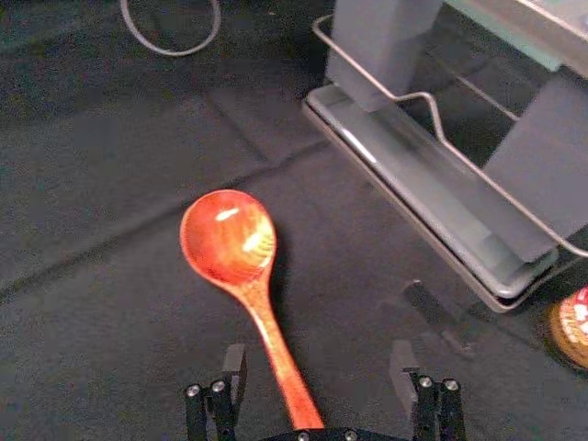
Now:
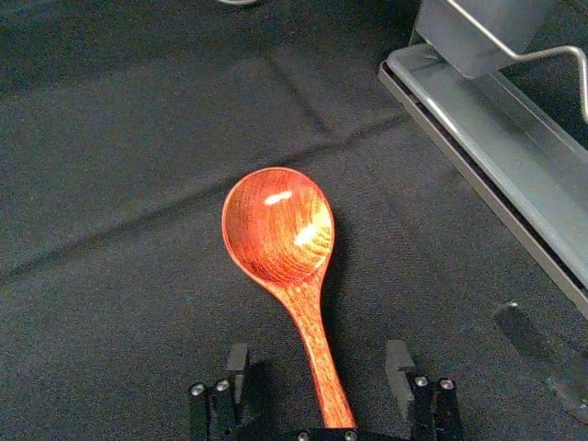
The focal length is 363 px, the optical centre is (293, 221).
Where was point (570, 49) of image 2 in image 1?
[422, 94]
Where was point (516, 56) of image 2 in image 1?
[395, 97]
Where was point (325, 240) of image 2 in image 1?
[268, 245]
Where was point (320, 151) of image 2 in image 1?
[259, 174]
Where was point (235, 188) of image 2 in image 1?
[190, 210]
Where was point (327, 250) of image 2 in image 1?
[271, 253]
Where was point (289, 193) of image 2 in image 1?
[236, 210]
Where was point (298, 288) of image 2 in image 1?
[249, 285]
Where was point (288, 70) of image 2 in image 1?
[226, 108]
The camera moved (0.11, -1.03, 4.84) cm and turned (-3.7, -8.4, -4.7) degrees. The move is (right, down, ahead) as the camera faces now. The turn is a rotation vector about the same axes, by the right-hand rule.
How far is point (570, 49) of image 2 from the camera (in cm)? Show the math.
Same point in image 1: (422, 94)
Lens distortion: small
Without the rotation = (422, 94) rotated by (3.7, 8.4, 4.7) degrees = (502, 71)
Shift in x = 502 - 570 = -68 px
Pixels from centre = 502 - 293 = 209 px
Depth = (focal length × move right - pixels from centre × move ahead) / shift = (363 × 0.11 - 209 × 4.84) / (-68) = (39.93 - 1011.56) / (-68) = -971.63 / (-68) = 14.3 cm
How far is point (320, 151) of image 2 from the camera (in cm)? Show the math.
Same point in image 1: (259, 174)
Lens distortion: small
Without the rotation = (259, 174) rotated by (3.7, 8.4, 4.7) degrees = (317, 150)
Shift in x = 317 - 320 = -3 px, too small to triangulate
Estimated depth ≈ 24.8 cm
